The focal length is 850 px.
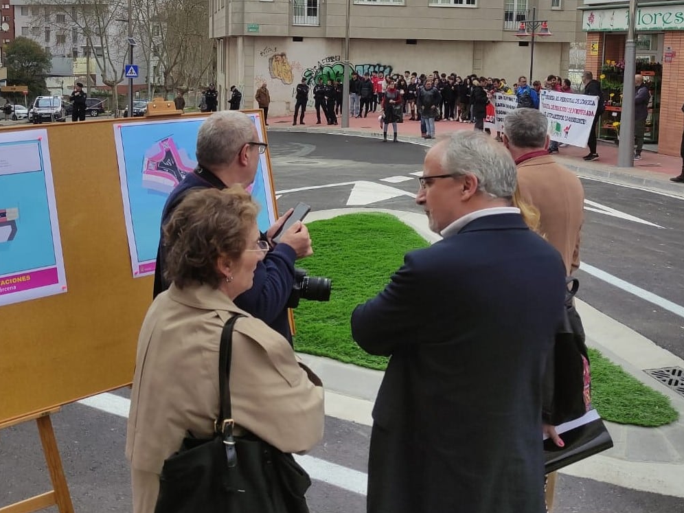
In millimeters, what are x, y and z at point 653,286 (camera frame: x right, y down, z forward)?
(3307, 314, 8981)

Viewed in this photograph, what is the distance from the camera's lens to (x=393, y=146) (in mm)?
23861

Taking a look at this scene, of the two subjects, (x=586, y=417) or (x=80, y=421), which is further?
(x=80, y=421)

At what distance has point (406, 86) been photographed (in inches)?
1356

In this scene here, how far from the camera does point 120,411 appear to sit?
5.61m

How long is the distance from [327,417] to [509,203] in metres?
3.14

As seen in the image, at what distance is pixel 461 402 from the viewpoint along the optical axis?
2.54 meters

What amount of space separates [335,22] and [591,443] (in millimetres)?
42045

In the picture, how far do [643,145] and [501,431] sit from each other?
74.1 feet

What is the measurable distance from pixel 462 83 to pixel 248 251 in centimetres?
3229

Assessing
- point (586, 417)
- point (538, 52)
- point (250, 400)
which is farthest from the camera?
point (538, 52)

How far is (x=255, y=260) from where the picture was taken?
263 centimetres

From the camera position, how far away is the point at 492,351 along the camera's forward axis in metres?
2.50

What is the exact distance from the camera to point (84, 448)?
16.7 ft

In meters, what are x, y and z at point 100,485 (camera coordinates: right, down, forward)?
(-1.32, 1.25, 4.61)

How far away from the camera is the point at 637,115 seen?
62.4 ft

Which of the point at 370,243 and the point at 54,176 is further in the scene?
the point at 370,243

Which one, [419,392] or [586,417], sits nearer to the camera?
[419,392]

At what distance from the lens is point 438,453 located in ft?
8.52

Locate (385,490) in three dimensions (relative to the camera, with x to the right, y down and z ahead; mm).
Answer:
(140, 750, 2710)

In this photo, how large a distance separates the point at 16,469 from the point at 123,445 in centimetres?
61

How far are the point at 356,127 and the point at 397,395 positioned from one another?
29.6 meters

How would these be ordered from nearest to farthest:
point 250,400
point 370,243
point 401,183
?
point 250,400 → point 370,243 → point 401,183
